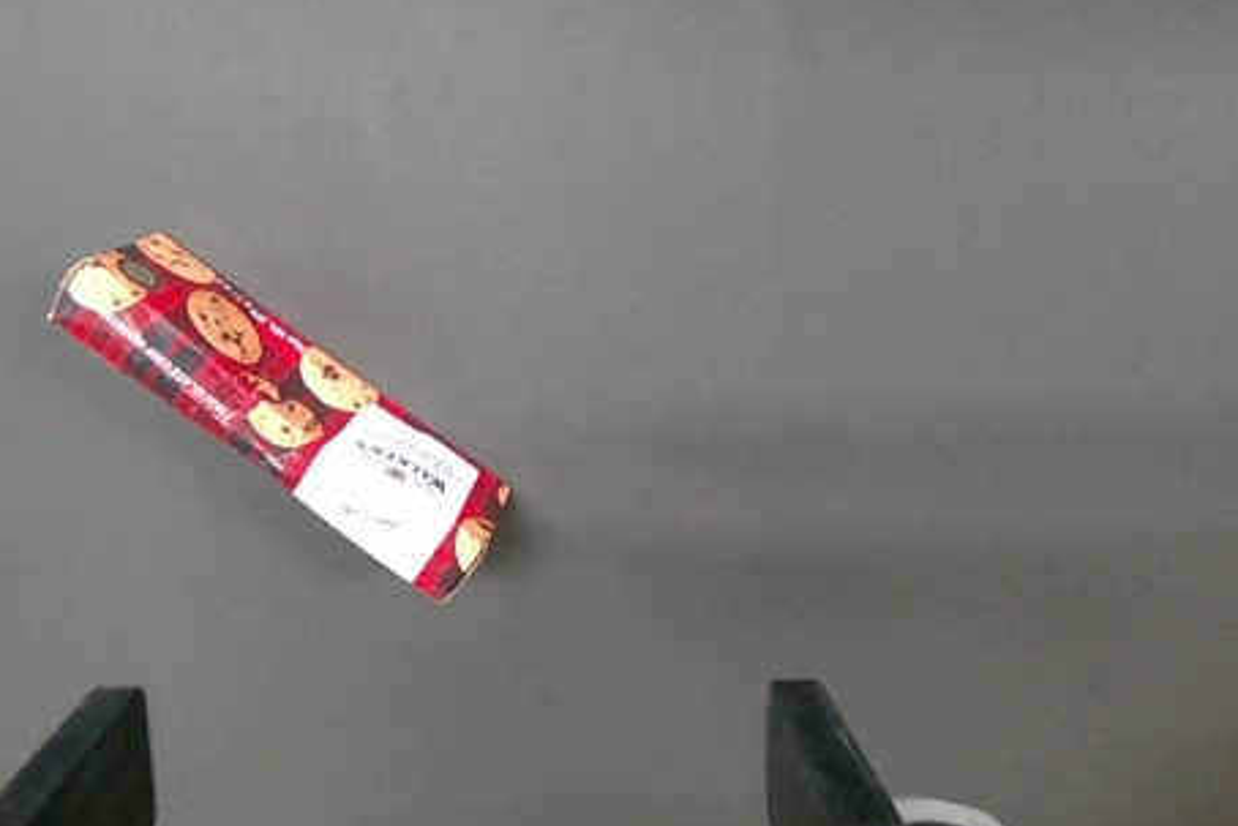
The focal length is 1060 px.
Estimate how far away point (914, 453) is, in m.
0.56
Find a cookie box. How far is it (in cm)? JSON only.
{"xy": [148, 306], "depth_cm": 48.9}
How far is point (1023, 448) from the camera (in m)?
0.56
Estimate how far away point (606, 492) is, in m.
0.56
